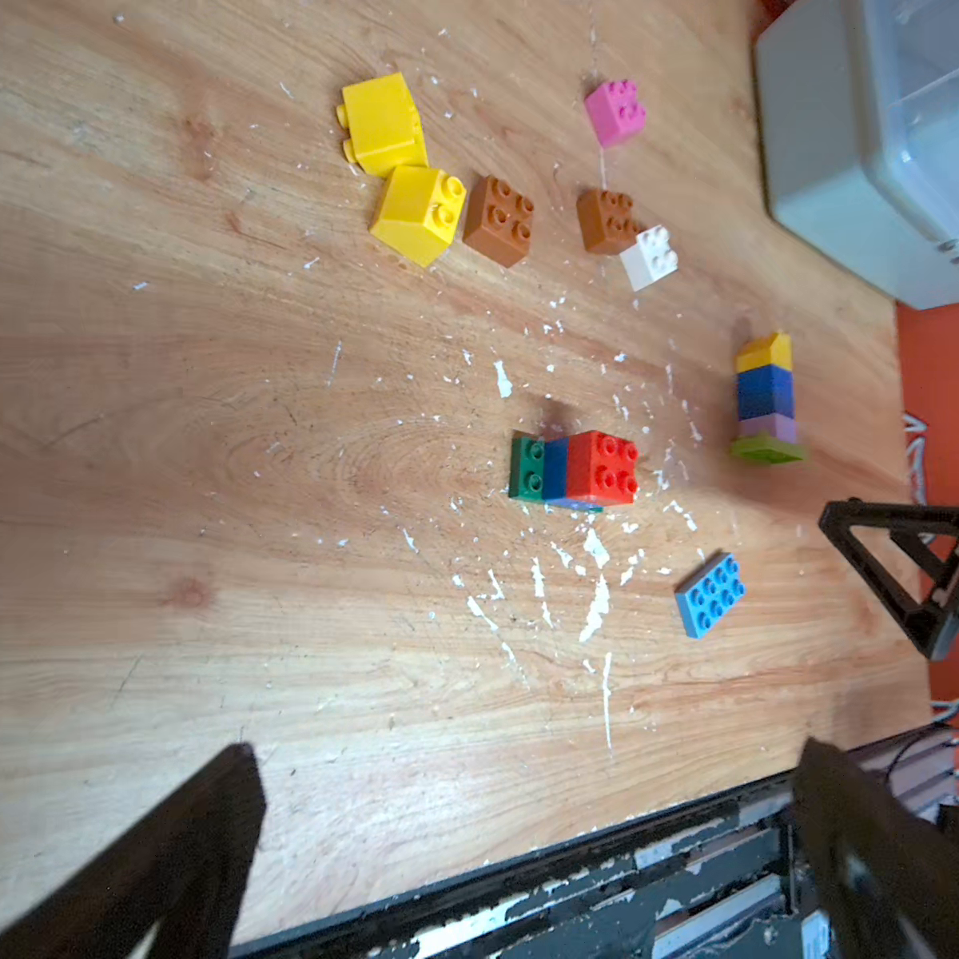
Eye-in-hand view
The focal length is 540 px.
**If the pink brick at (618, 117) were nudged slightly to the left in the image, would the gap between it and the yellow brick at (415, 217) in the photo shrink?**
Yes.

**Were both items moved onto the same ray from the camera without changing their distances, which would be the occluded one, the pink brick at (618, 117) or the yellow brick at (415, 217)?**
The pink brick.

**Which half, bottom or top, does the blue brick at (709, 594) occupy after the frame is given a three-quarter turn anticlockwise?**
Bottom.

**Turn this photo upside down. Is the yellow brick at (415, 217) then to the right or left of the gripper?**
Right.

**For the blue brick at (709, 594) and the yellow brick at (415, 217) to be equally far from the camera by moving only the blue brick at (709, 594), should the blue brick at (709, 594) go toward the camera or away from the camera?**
Toward the camera.

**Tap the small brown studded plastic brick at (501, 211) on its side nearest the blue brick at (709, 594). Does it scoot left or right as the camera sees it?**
Left.

